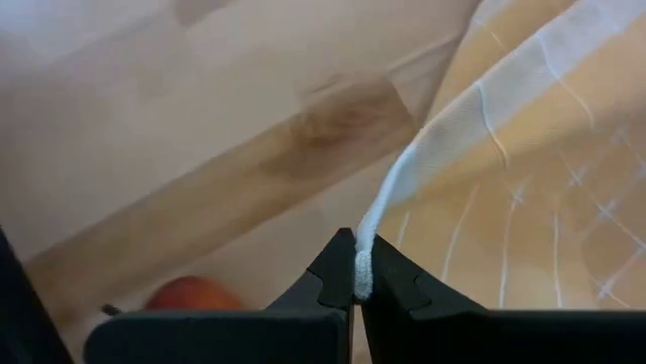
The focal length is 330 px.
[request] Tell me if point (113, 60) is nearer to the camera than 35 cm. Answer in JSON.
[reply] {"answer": true}
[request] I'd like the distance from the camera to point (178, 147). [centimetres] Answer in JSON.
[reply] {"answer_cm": 18.6}
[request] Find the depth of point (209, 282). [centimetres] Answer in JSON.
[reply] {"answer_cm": 18.4}
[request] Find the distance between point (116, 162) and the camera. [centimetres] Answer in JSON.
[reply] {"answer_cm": 18.5}
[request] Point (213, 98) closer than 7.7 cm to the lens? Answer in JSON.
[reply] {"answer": false}
